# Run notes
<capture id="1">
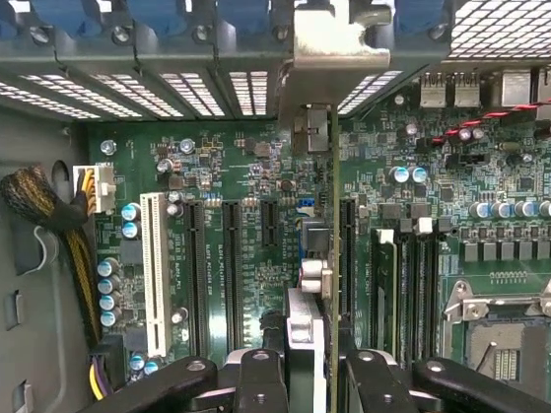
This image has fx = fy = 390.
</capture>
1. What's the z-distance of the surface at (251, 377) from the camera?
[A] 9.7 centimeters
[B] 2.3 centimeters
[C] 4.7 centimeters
[A]
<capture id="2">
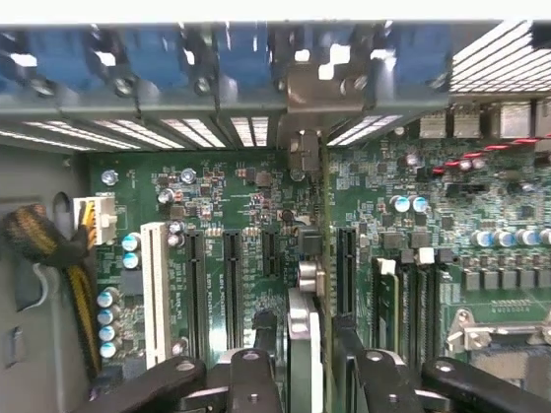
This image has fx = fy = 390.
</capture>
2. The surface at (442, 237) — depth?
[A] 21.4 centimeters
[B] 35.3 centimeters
[A]
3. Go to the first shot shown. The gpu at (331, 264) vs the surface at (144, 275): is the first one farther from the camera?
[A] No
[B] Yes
[A]
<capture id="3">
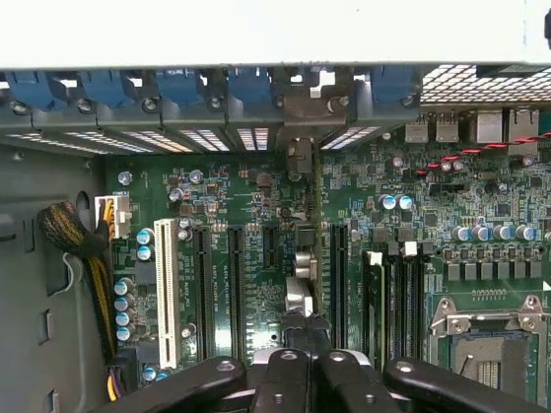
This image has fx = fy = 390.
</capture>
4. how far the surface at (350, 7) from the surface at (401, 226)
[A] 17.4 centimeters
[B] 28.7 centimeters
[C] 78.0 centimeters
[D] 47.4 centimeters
[A]
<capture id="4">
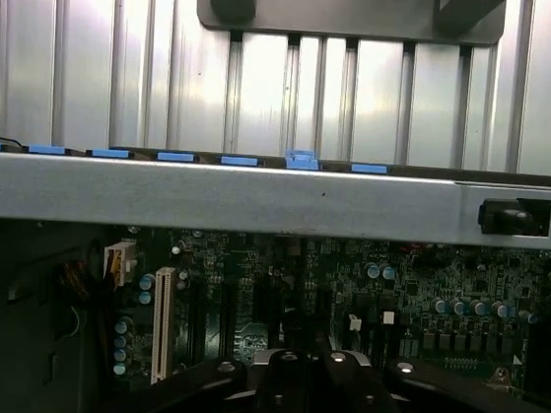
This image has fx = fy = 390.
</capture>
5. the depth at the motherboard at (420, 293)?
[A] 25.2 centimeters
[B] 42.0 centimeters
[A]
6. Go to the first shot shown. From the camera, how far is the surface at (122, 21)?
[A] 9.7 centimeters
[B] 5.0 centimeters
[A]
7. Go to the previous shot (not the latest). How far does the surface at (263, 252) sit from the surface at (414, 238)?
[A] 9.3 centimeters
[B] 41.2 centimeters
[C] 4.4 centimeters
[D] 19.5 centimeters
[A]
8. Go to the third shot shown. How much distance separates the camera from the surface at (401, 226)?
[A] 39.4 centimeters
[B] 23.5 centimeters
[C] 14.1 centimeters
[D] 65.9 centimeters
[B]
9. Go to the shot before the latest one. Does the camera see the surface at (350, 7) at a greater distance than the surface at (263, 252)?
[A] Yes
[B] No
[B]
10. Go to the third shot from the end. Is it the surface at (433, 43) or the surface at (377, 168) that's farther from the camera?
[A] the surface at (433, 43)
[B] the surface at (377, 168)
[B]
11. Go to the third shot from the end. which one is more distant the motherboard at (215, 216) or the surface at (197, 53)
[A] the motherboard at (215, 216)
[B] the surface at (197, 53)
[A]
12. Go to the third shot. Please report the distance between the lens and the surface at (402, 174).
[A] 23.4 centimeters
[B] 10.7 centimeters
[A]
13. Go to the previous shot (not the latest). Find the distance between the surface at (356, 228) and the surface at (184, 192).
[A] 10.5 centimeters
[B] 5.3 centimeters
[A]
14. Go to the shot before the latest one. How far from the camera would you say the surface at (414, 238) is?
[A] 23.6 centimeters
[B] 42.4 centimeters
[A]
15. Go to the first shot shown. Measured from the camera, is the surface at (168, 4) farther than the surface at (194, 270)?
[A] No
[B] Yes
[A]
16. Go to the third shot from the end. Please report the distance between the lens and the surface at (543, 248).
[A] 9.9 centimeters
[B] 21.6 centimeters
[B]
